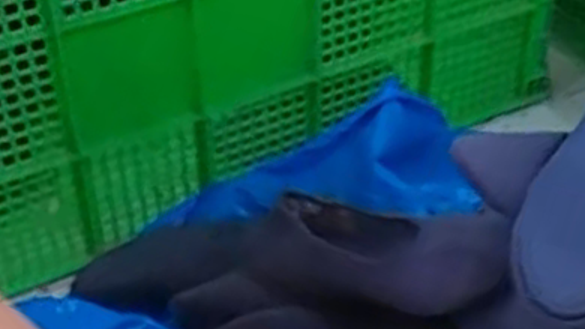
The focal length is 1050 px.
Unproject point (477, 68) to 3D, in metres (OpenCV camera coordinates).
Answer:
(0.243, -0.126, 1.378)

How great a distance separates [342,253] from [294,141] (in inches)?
13.47

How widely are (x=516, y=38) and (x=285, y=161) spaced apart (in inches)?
13.82

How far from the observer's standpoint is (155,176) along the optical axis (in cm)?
116.1

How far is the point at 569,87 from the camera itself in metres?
1.419

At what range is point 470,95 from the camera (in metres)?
1.410

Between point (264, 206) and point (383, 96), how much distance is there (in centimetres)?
19.2

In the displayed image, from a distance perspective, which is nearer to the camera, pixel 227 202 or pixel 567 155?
pixel 567 155

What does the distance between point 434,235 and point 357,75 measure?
39.3 centimetres

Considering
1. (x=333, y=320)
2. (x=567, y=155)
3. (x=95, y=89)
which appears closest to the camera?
(x=567, y=155)

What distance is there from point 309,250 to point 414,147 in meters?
0.323

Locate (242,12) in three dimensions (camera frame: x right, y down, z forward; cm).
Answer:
(-5.3, -16.0, 111.4)

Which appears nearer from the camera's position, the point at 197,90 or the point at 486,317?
the point at 486,317

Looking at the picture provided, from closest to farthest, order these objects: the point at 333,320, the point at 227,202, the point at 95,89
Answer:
the point at 333,320 < the point at 95,89 < the point at 227,202

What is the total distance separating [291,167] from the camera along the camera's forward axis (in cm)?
124.2

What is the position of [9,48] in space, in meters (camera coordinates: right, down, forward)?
(-0.269, -0.110, 1.014)

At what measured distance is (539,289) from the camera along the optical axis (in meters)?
0.750

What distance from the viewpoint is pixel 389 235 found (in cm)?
93.1

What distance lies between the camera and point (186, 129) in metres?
1.146

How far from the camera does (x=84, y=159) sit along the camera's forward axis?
1.109 meters

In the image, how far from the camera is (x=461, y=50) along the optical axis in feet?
4.402

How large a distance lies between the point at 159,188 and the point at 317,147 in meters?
0.199

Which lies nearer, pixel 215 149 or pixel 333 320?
pixel 333 320
